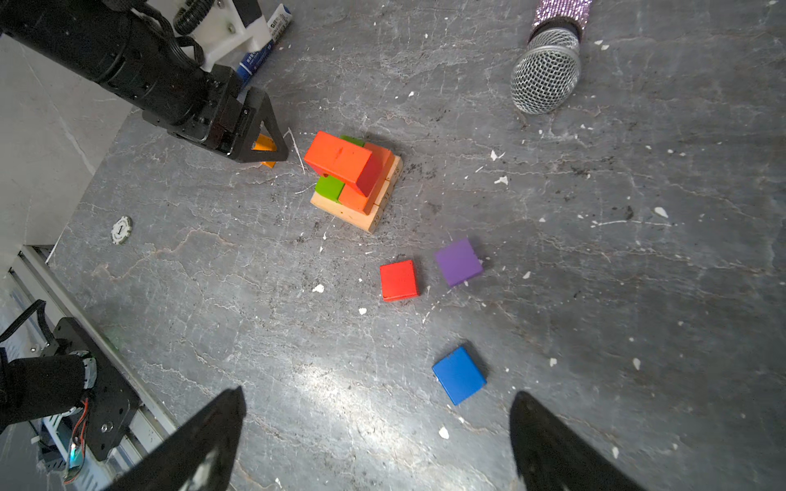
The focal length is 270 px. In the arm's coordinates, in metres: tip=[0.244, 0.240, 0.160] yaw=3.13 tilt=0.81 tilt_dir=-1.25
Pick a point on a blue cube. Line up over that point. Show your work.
Blue cube: pixel (457, 372)
Where the gripper would land: (429, 360)
Gap right in the image ≈ 0.022 m
Gap up in the image ≈ -0.007 m
Image right, in the arm's axes = (cos(yaw), sin(yaw)) = (cos(3.13), sin(3.13)) = (-1.000, 0.012)
Image up, in the arm's axes = (-sin(yaw), cos(yaw)) = (-0.012, -1.000)
Move = gap right × image right + gap up × image up = 0.022 × (-1.000, 0.012) + (-0.007) × (-0.012, -1.000) = (-0.022, 0.007) m
Target = tip + move = (0.244, 0.240) + (-0.022, 0.007) = (0.222, 0.247) m
Distance to move = √((-0.022)² + 0.007²) = 0.023 m
Lined up before the move (within 0.02 m)? 0.023 ≥ 0.02, so no
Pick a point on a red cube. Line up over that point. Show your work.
Red cube: pixel (399, 283)
Where the gripper would land: (429, 360)
Gap right in the image ≈ -0.021 m
Gap up in the image ≈ 0.059 m
Image right, in the arm's axes = (cos(yaw), sin(yaw)) = (cos(3.13), sin(3.13)) = (-1.000, 0.012)
Image up, in the arm's axes = (-sin(yaw), cos(yaw)) = (-0.012, -1.000)
Move = gap right × image right + gap up × image up = -0.021 × (-1.000, 0.012) + 0.059 × (-0.012, -1.000) = (0.020, -0.059) m
Target = tip + move = (0.244, 0.240) + (0.020, -0.059) = (0.264, 0.181) m
Distance to move = √(0.020² + (-0.059)²) = 0.062 m
Lined up before the move (within 0.02 m)? 0.062 ≥ 0.02, so no
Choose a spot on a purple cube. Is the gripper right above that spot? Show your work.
Purple cube: pixel (459, 263)
Where the gripper would land: (429, 360)
Gap right in the image ≈ 0.031 m
Gap up in the image ≈ 0.071 m
Image right, in the arm's axes = (cos(yaw), sin(yaw)) = (cos(3.13), sin(3.13)) = (-1.000, 0.012)
Image up, in the arm's axes = (-sin(yaw), cos(yaw)) = (-0.012, -1.000)
Move = gap right × image right + gap up × image up = 0.031 × (-1.000, 0.012) + 0.071 × (-0.012, -1.000) = (-0.032, -0.071) m
Target = tip + move = (0.244, 0.240) + (-0.032, -0.071) = (0.212, 0.169) m
Distance to move = √((-0.032)² + (-0.071)²) = 0.078 m
Lined up (within 0.02 m)? 0.078 ≥ 0.02, so no
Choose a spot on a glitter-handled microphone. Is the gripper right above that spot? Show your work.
Glitter-handled microphone: pixel (547, 70)
Where the gripper would land: (429, 360)
Gap right in the image ≈ 0.107 m
Gap up in the image ≈ 0.200 m
Image right, in the arm's axes = (cos(yaw), sin(yaw)) = (cos(3.13), sin(3.13)) = (-1.000, 0.012)
Image up, in the arm's axes = (-sin(yaw), cos(yaw)) = (-0.012, -1.000)
Move = gap right × image right + gap up × image up = 0.107 × (-1.000, 0.012) + 0.200 × (-0.012, -1.000) = (-0.109, -0.199) m
Target = tip + move = (0.244, 0.240) + (-0.109, -0.199) = (0.135, 0.041) m
Distance to move = √((-0.109)² + (-0.199)²) = 0.227 m
Lined up (within 0.02 m)? 0.227 ≥ 0.02, so no
